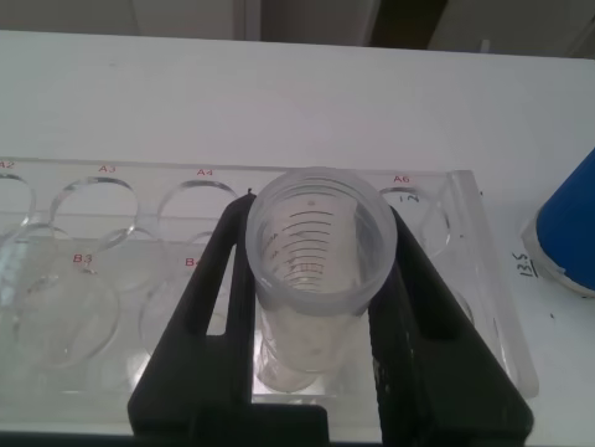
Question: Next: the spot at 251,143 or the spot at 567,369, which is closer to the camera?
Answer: The spot at 567,369.

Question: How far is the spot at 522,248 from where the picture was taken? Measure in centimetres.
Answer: ~22 cm.

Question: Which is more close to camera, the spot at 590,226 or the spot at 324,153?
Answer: The spot at 590,226.

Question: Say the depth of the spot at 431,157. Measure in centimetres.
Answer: ~25 cm.

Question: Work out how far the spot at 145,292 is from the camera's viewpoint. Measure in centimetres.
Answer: ~18 cm.

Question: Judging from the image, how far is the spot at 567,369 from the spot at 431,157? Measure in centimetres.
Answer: ~13 cm.

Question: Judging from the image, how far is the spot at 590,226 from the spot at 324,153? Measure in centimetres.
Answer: ~14 cm.

